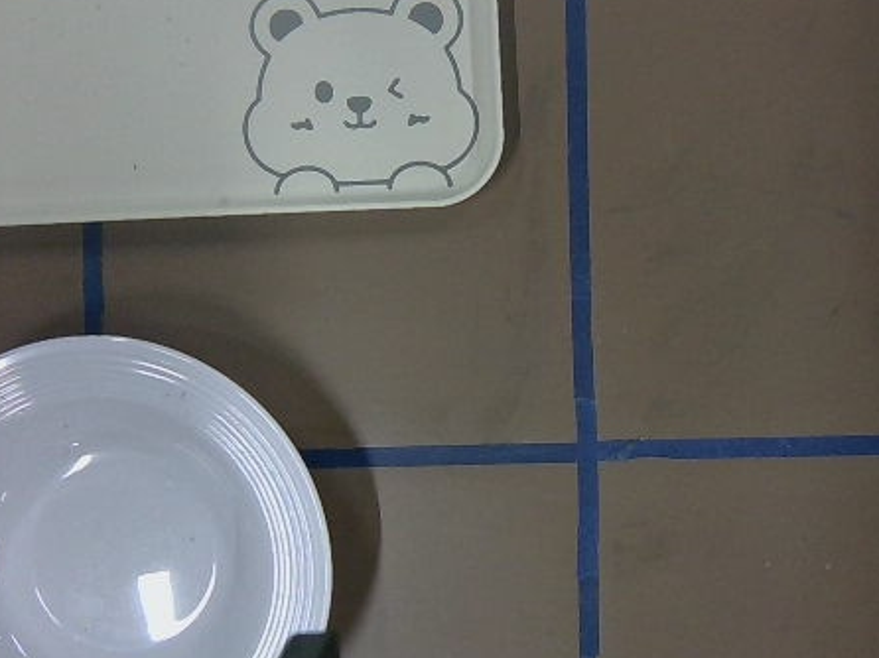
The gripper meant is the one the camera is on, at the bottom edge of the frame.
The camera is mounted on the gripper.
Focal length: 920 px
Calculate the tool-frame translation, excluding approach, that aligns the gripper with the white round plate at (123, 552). left: 22.2 cm and down: 9.1 cm
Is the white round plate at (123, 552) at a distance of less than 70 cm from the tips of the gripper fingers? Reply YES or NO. YES
